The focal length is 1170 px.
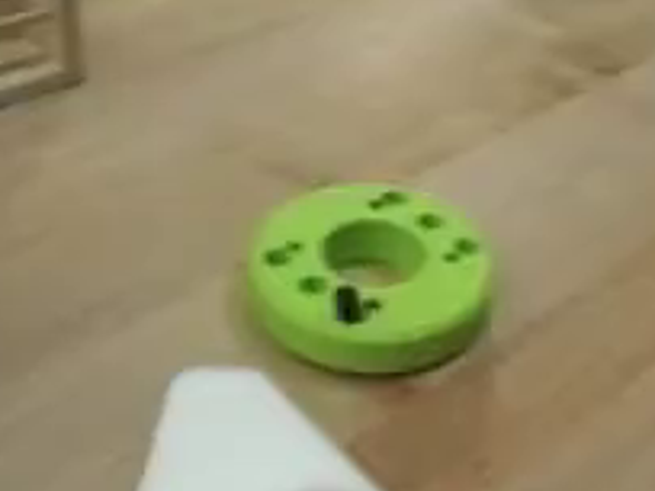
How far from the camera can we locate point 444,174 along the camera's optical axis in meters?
0.50

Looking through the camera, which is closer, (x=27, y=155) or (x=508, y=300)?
(x=508, y=300)

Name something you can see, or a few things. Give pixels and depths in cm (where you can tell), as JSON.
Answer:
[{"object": "lime ring", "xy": [374, 271]}, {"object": "empty holder", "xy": [425, 312], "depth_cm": 39.7}]

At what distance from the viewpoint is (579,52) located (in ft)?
1.94

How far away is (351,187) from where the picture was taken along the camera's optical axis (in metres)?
0.45

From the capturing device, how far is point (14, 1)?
1.694 ft

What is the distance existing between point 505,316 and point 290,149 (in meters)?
0.13

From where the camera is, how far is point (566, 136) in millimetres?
527

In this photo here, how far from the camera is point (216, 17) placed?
23.36 inches

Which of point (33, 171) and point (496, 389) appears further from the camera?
point (33, 171)

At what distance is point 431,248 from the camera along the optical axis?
0.42m

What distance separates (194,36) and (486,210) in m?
0.18

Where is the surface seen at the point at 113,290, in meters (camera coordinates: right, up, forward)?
(-0.075, -0.016, 0.431)

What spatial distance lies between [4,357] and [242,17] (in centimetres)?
25.4

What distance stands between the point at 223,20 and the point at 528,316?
0.25m

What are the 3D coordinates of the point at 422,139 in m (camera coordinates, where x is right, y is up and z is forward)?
(0.043, 0.047, 0.518)

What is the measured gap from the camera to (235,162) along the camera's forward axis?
1.628ft
